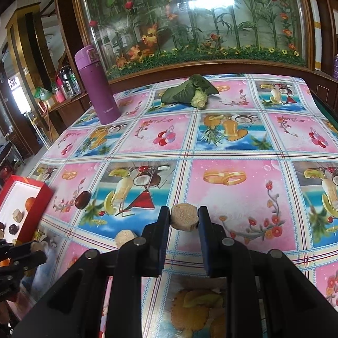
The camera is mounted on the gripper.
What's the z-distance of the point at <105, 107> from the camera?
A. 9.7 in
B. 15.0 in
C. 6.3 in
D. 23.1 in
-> B
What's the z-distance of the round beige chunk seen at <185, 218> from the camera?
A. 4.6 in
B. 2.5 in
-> A
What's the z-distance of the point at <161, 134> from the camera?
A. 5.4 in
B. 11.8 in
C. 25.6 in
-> B
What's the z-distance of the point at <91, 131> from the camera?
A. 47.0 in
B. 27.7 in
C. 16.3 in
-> C
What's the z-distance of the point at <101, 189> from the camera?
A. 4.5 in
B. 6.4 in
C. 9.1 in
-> C
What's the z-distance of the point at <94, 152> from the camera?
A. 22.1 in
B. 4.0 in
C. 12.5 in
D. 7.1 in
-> C
